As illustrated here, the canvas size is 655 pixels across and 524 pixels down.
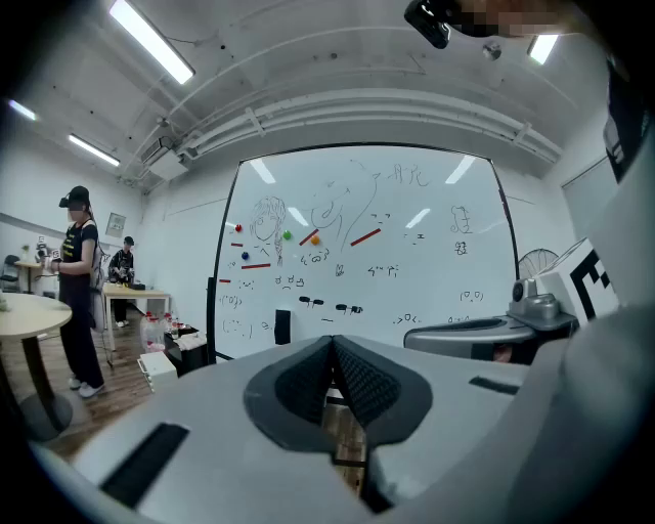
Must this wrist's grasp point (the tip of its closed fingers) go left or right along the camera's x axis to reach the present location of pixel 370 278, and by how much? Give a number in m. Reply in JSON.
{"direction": "right", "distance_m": 0.120}

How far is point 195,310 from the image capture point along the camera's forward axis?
1.660m

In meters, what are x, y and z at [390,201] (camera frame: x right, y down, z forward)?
(0.207, -0.202, 0.479)

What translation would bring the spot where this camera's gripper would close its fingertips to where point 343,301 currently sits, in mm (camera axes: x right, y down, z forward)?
(37, 69, 349)

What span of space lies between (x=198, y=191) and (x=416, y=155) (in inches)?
119.73

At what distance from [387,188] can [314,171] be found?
0.280 meters

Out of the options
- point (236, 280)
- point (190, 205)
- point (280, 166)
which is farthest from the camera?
point (190, 205)

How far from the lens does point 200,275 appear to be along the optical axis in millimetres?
1718

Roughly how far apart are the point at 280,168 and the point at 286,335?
2.099 feet

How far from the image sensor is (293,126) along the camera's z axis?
52.97 inches

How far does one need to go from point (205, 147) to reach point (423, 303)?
277.7 centimetres

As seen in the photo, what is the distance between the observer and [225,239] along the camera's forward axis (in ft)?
1.880

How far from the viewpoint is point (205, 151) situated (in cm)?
153.6

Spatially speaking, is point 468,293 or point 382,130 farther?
point 382,130

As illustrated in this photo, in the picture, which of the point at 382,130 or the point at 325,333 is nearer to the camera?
the point at 325,333

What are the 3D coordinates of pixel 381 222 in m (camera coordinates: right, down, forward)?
(0.169, -0.124, 0.475)

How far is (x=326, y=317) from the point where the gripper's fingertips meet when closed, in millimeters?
371

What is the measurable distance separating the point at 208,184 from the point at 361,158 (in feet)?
8.654

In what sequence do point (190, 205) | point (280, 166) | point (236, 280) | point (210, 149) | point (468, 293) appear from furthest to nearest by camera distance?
point (190, 205) > point (210, 149) > point (280, 166) > point (236, 280) > point (468, 293)

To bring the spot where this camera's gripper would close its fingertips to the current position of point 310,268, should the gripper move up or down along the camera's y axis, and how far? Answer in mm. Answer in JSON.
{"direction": "up", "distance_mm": 29}

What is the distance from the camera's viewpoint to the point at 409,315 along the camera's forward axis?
0.417 metres

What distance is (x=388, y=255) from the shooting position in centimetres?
45.6

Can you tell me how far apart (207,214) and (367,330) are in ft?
8.259

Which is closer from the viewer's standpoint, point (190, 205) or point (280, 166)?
point (280, 166)

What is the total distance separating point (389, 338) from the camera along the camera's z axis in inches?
16.43

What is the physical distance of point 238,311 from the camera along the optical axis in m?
0.516

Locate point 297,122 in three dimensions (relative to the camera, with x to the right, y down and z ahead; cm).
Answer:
(-33.4, -148.6, 130.5)
